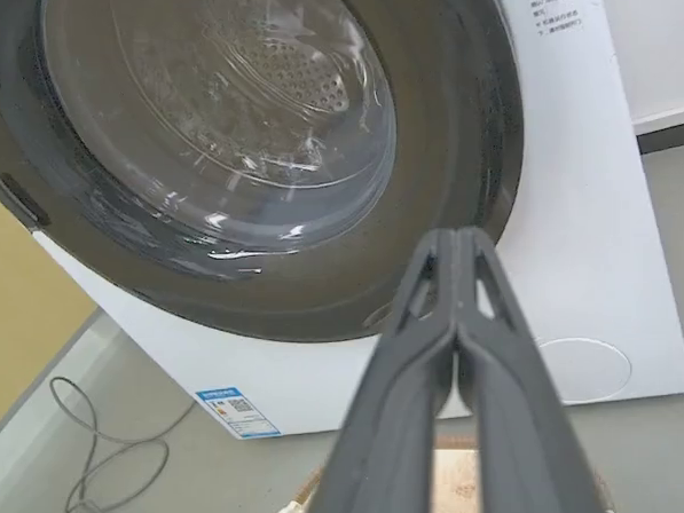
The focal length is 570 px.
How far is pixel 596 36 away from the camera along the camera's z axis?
0.34 metres

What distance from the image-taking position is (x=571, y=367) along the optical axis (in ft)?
1.88

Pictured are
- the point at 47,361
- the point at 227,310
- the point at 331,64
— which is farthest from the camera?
the point at 47,361

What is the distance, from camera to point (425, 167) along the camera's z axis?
0.43 meters

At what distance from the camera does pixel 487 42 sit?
0.33 metres

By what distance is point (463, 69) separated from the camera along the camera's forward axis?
1.160ft

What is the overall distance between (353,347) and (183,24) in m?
0.36

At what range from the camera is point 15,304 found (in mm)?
1225

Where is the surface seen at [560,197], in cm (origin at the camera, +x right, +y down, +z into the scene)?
(17.7, -4.8, 43.7)

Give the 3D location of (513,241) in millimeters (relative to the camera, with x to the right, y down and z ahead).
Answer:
(150, -13, 480)

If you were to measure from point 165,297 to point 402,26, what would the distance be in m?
0.39

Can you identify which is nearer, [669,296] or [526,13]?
[526,13]

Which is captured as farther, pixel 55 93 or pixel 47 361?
pixel 47 361

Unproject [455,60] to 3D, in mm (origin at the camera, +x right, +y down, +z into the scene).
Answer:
(72, -128, 353)

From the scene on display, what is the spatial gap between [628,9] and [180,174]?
0.68 metres

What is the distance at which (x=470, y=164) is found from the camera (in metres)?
0.40

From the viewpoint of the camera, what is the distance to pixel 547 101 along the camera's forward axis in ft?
1.26

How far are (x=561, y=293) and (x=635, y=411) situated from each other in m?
0.21

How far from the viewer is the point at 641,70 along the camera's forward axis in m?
0.83

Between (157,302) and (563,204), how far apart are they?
42.1 cm

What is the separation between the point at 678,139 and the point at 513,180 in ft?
2.24

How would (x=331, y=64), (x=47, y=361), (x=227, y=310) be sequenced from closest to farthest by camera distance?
(x=331, y=64) < (x=227, y=310) < (x=47, y=361)

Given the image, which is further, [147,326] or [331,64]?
[147,326]
